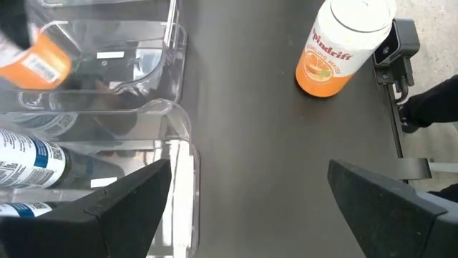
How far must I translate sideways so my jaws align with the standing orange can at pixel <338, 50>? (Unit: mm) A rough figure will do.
right by 91
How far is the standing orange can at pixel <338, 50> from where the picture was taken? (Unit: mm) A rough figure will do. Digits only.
216
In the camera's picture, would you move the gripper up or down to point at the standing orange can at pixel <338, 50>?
up
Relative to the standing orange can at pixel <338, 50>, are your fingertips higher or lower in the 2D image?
lower
